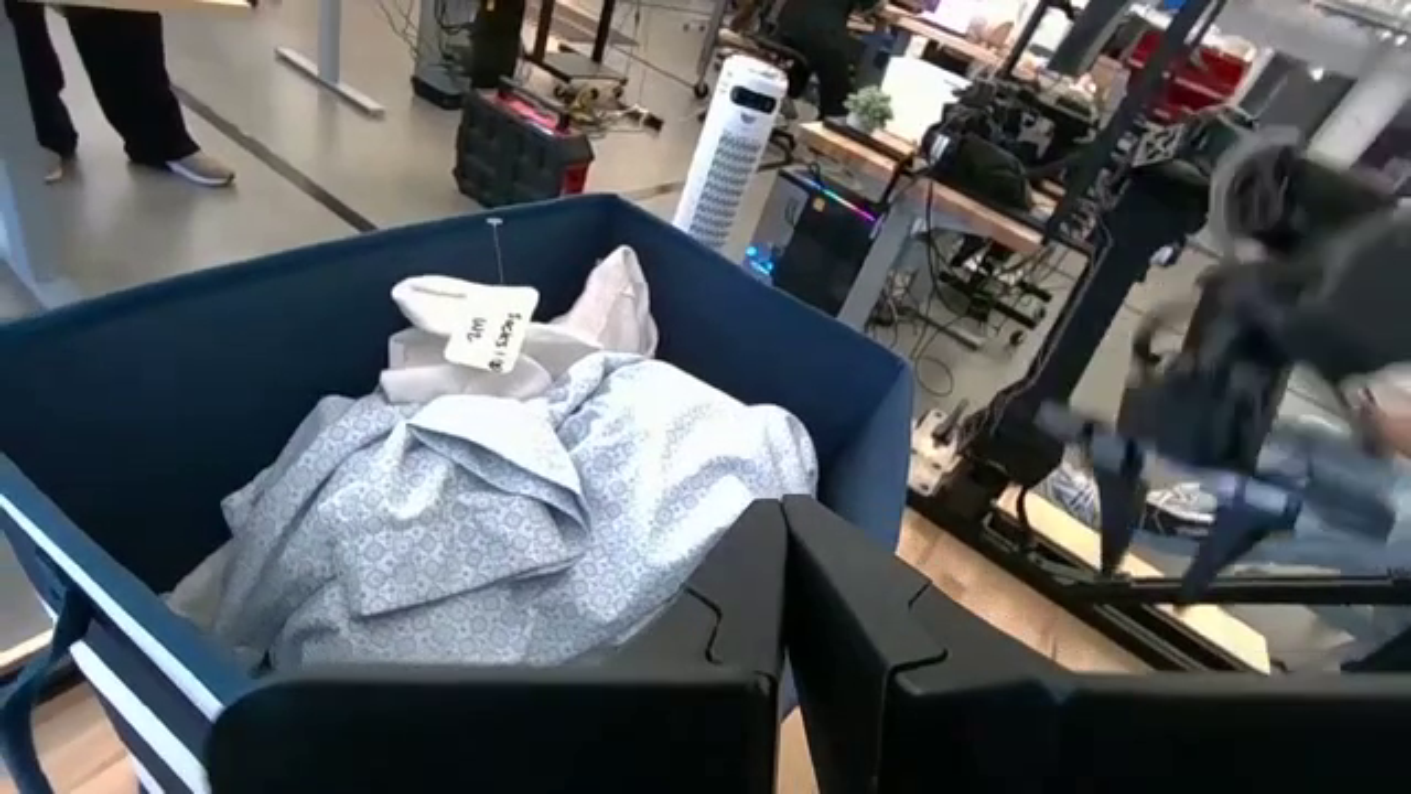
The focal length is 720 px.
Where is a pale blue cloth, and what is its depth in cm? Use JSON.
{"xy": [472, 530], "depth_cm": 30.3}
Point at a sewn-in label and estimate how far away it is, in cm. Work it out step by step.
Position in the image: (497, 307)
Endpoints: (461, 315), (524, 335)
Apparent size = √((524 − 461)² + (335 − 315)²) = 66 px
Physical size ≈ 3.4 cm
Depth = focal length × physical size / apparent size = 720 × 3.4 / 66 = 37.1 cm
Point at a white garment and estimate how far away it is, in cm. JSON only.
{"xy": [605, 323], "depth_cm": 47.6}
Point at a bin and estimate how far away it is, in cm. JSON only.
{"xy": [164, 382], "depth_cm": 30.4}
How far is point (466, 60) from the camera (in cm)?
334.6
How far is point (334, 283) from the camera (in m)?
0.362
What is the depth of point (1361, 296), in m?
0.338
